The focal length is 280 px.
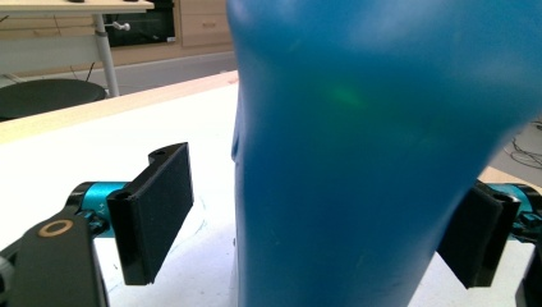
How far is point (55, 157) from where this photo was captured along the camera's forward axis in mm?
242

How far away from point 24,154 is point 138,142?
92 mm

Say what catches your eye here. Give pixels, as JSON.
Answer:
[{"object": "bottle", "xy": [370, 159]}]

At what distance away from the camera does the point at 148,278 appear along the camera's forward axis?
0.072m

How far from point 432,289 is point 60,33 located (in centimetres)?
170.9

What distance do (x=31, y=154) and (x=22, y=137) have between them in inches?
2.73

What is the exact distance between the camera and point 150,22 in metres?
1.893

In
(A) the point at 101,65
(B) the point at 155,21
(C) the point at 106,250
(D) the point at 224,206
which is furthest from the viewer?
(B) the point at 155,21

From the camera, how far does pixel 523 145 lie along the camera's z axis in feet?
5.889

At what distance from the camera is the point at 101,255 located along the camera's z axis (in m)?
0.172

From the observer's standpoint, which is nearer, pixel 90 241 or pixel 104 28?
pixel 90 241

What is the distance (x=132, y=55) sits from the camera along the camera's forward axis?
191.3 cm

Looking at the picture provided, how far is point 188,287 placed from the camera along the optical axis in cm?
16.2

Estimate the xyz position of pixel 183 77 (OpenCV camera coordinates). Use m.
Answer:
(-0.593, -0.518, 1.899)

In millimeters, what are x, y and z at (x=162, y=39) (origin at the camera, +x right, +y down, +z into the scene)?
(-780, -831, 2011)

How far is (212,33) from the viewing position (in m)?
2.237

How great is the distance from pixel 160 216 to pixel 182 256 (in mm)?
115

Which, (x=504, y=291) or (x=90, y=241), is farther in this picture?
(x=504, y=291)
